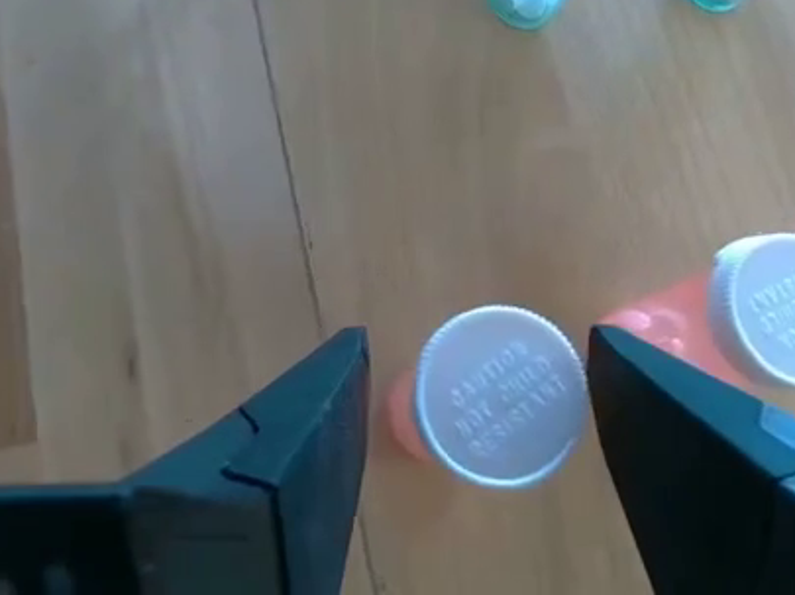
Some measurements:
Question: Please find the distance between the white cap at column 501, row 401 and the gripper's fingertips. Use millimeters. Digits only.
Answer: 17

